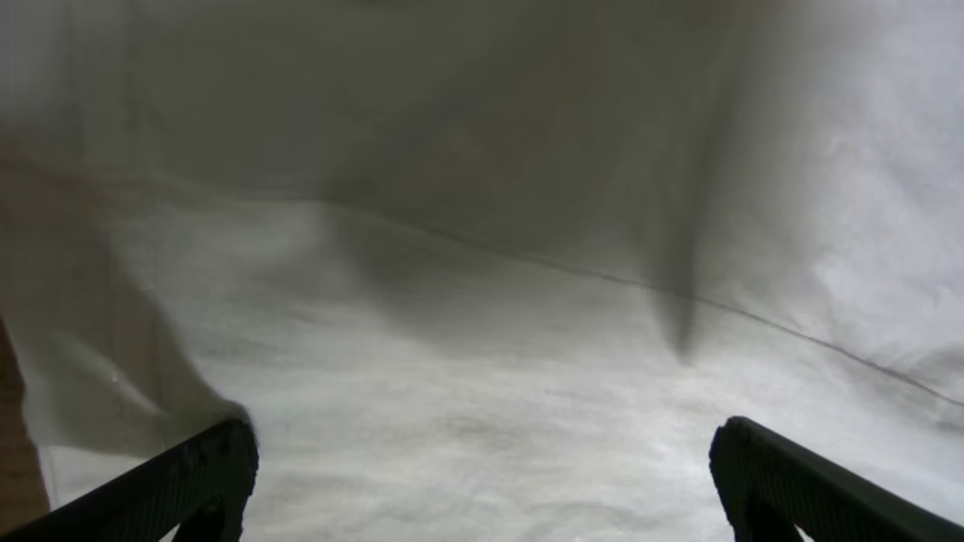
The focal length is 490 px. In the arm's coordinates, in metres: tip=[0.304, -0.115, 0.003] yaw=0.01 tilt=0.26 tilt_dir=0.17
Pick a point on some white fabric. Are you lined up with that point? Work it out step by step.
White fabric: pixel (500, 234)
Spot straight below the gripper: (466, 403)
Error right in the image ~ 0.006 m
Error up in the image ~ 0.039 m
Image right, in the arm's axes = (cos(yaw), sin(yaw)) = (cos(0.01), sin(0.01)) = (1.000, 0.010)
Image up, in the arm's axes = (-sin(yaw), cos(yaw)) = (-0.010, 1.000)
Move = error right * image right + error up * image up = 0.006 * (1.000, 0.010) + 0.039 * (-0.010, 1.000) = (0.006, 0.039) m
Target = tip + move = (0.304, -0.115) + (0.006, 0.039) = (0.310, -0.076) m
Distance to move = sqrt(0.006**2 + 0.039**2) = 0.039 m
Lined up (within 0.02 m)? 0.039 >= 0.02, so no
